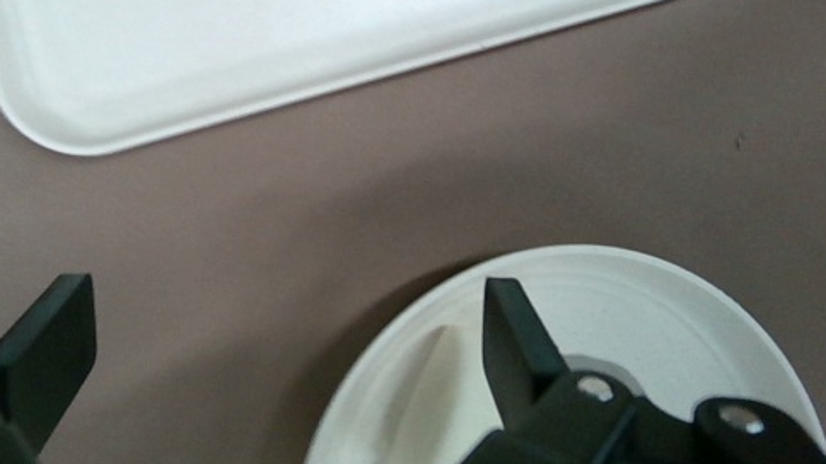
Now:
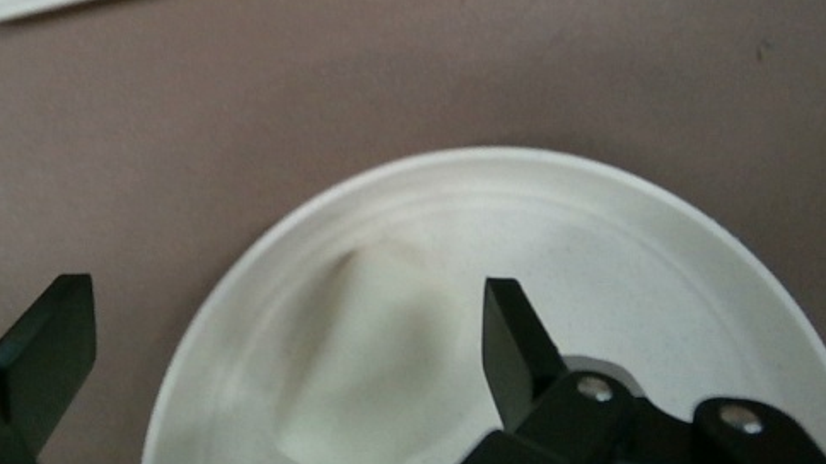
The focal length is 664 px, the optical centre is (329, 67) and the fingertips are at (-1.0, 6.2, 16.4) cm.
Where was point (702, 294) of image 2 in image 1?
[706, 341]
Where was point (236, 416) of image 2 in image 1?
out of view
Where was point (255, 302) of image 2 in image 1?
[364, 384]
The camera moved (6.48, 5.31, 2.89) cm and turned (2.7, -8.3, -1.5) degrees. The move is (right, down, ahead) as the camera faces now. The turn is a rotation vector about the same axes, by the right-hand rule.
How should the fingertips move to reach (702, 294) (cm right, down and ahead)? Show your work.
Match in image 1: (706, 341)
Lens distortion: small
With the camera's turn undone = (706, 341) rotated by (-2.7, 8.3, 1.5) degrees = (848, 421)
Parallax in x = 848 − 702 = 146 px
Pixels from centre = 848 − 329 = 519 px
Depth = (focal length × move right − pixels from centre × move ahead) ÷ parallax = (664 × 6.48 − 519 × 2.89) ÷ 146 = (4302.72 − 1499.91) ÷ 146 = 2802.81 ÷ 146 = 19.2 cm
Right of the camera ≈ 10.9 cm
Down from the camera ≈ 6.7 cm
From the fingertips = (right, down, depth) − fingertips = (10.9, 6.7, 19.2) − (-1.0, 6.2, 16.4) = (11.9, 0.5, 2.8) cm
Is that point where the fingertips would close? no
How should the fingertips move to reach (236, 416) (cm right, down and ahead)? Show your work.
Match in image 1: out of view, so can't triangulate
Depth by eye ≈ 19.6 cm
Right of the camera = (x − centre x) × depth ÷ focal length = (236 − 329) × 19.6 ÷ 664 = -2.7 cm
Down from the camera = (y − centre y) × depth ÷ focal length = (416 − 67) × 19.6 ÷ 664 = 10.3 cm
From the fingertips = (right, down, depth) − fingertips = (-2.7, 10.3, 19.6) − (-1.0, 6.2, 16.4) = (-1.7, 4.1, 3.2) cm
Is that point where the fingertips would close? no
